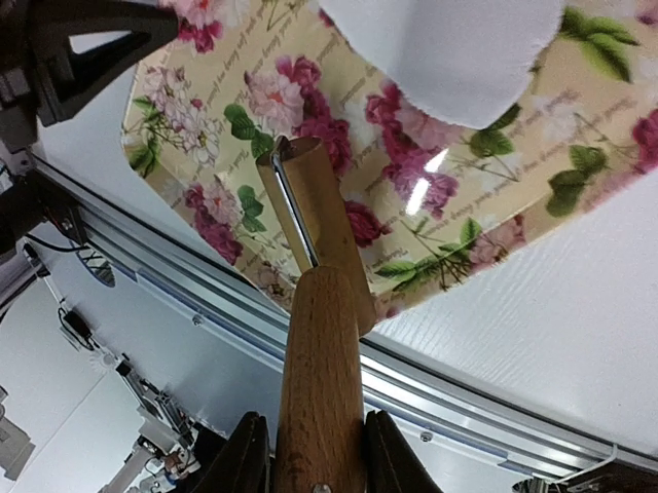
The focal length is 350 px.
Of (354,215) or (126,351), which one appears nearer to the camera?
(354,215)

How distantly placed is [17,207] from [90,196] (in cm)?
12.0

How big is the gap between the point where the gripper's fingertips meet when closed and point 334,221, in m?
0.082

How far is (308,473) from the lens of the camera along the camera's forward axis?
0.068 m

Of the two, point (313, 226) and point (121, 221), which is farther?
point (121, 221)

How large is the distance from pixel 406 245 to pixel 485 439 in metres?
0.206

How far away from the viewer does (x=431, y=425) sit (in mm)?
275

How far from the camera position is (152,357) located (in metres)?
0.537

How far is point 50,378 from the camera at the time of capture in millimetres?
1118

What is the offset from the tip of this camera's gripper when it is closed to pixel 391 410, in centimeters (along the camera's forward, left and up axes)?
(19.0, -5.8, -9.1)

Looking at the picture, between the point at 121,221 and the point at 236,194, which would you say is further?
the point at 121,221

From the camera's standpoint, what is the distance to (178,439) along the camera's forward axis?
0.695m

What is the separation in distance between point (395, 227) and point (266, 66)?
107mm

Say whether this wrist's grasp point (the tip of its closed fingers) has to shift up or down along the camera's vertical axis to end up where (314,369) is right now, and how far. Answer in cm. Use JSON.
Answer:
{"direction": "up", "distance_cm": 1.7}

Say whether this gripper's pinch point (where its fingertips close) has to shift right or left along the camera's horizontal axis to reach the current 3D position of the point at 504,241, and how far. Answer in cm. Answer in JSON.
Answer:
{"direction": "right", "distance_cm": 8.7}

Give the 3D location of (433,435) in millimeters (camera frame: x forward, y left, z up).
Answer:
(280, -101, -171)

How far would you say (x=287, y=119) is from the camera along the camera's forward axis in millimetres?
173

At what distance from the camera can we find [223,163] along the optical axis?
0.211 m

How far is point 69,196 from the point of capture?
33.3cm

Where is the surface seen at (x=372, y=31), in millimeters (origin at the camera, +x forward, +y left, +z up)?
(126, -21, 88)

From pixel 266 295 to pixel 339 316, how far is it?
149mm

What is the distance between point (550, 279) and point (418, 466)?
147mm

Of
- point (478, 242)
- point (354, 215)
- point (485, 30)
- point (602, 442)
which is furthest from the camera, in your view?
point (602, 442)

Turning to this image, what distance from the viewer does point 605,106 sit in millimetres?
103

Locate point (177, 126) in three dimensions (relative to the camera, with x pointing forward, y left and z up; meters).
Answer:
(0.210, 0.094, 0.079)

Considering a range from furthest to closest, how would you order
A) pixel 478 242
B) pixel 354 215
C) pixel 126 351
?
1. pixel 126 351
2. pixel 354 215
3. pixel 478 242

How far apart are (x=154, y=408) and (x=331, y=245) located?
768 mm
